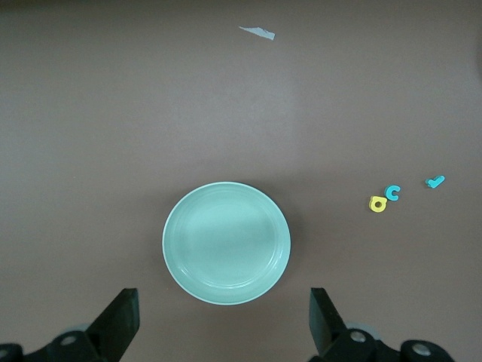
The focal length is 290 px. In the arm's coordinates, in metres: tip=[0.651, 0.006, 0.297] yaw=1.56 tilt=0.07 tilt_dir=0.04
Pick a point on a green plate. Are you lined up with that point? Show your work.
Green plate: at (227, 244)
Where the gripper would land: (236, 194)
Error right in the image: about -0.017 m
Error up in the image: about -0.081 m
Image right, in the arm's axes = (cos(yaw), sin(yaw)) = (cos(1.56), sin(1.56)) = (0.011, 1.000)
Image up, in the arm's axes = (-sin(yaw), cos(yaw)) = (-1.000, 0.011)
Move = error right * image right + error up * image up = -0.017 * (0.011, 1.000) + (-0.081) * (-1.000, 0.011) = (0.081, -0.018) m
New position = tip + move = (0.651, 0.006) + (0.081, -0.018) = (0.732, -0.012) m
Length of the move = sqrt(0.081^2 + (-0.018)^2) = 0.083 m
Lined up (within 0.02 m)? 0.083 >= 0.02, so no
